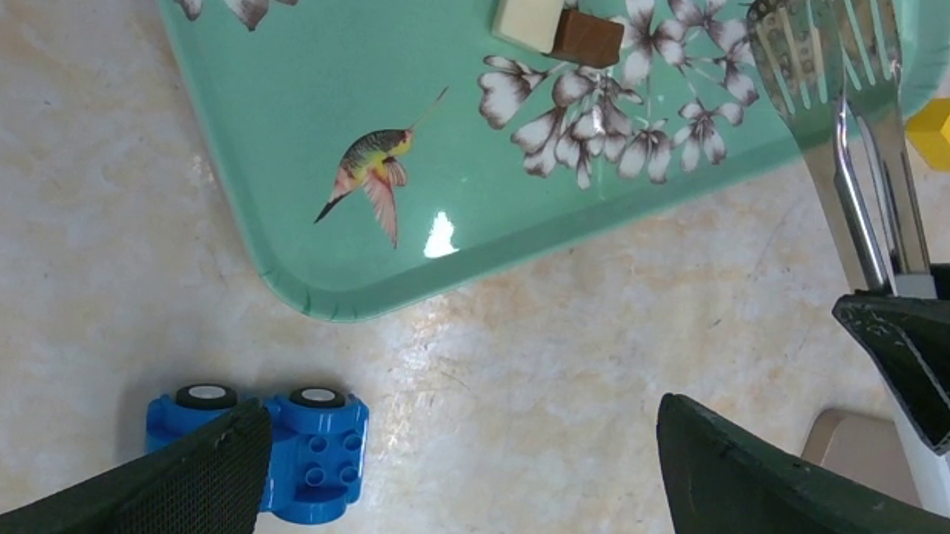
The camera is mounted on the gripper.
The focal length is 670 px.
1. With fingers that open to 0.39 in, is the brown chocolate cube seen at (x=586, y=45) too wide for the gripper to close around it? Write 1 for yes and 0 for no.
1
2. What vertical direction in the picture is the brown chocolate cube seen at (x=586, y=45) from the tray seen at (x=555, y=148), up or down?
up
